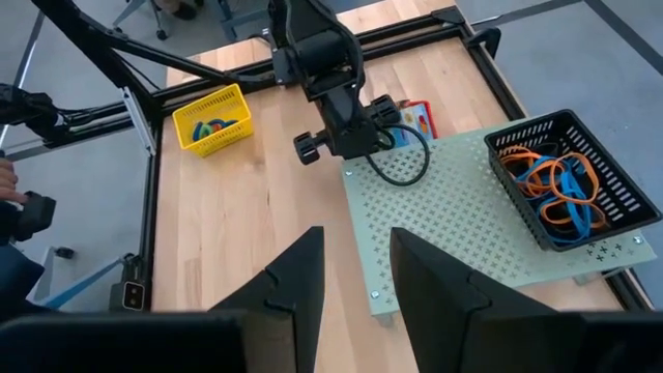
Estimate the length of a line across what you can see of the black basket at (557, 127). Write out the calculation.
True size ~ 11.4 cm
Edge pixels: (519, 211), (609, 155)
Size in pixels = sqrt((609 - 519)**2 + (211 - 155)**2) = 106 px
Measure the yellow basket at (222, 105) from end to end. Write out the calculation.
True size ~ 15.7 cm
Edge pixels: (178, 139), (246, 106)
Size in pixels = sqrt((246 - 178)**2 + (139 - 106)**2) = 76 px
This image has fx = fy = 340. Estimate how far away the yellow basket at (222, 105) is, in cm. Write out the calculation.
Depth = focal length * true size / size in pixels = 340 * 15.7 / 76 = 70.2 cm
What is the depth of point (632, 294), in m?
0.46
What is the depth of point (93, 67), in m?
2.29
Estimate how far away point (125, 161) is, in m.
1.84
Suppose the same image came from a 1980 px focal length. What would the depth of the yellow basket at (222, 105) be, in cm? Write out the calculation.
Depth = focal length * true size / size in pixels = 1980 * 15.7 / 76 = 409.0 cm
